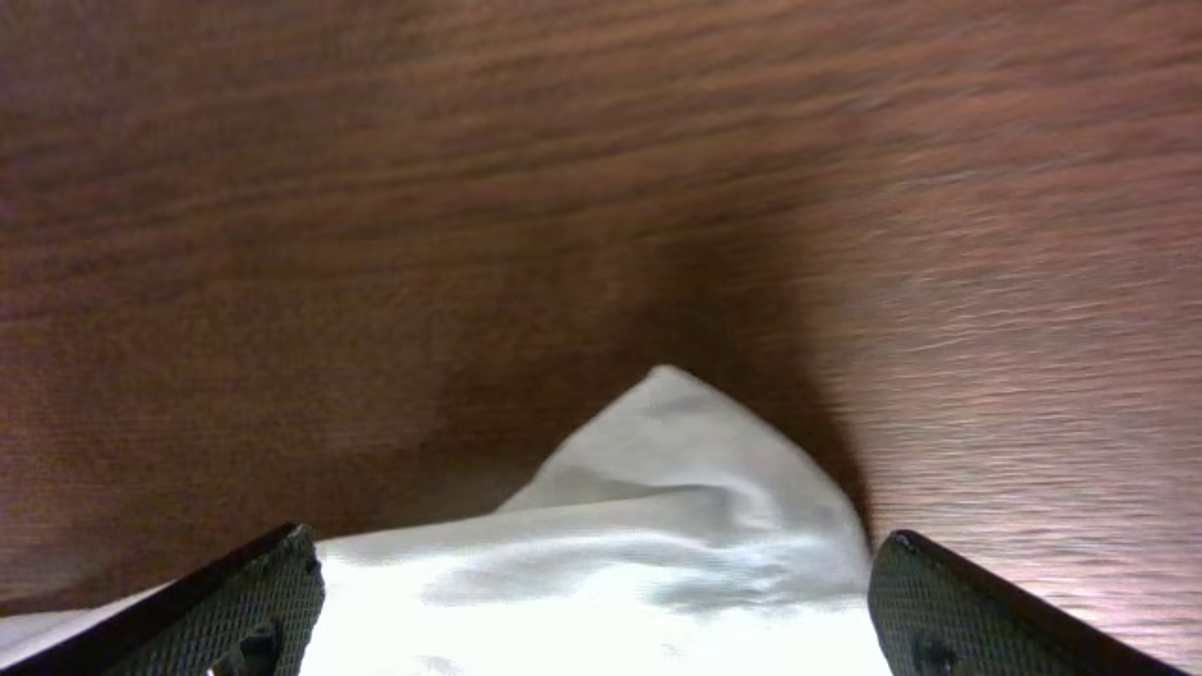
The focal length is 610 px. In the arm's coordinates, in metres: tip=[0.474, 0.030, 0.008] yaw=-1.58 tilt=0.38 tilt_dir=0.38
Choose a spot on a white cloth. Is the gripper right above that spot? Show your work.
White cloth: pixel (669, 562)
Where the gripper would land: (605, 529)
Error right in the image ≈ 0.011 m
Error up in the image ≈ -0.006 m
Image right, in the arm's axes = (cos(yaw), sin(yaw)) = (cos(-1.58), sin(-1.58)) = (-0.009, -1.000)
Image up, in the arm's axes = (-sin(yaw), cos(yaw)) = (1.000, -0.009)
Move = error right × image right + error up × image up = 0.011 × (-0.009, -1.000) + (-0.006) × (1.000, -0.009) = (-0.006, -0.011) m
New position = tip + move = (0.474, 0.030) + (-0.006, -0.011) = (0.468, 0.019) m
Distance to move = √((-0.006)² + (-0.011)²) = 0.013 m
Lined up (within 0.02 m)? 0.013 < 0.02, so yes
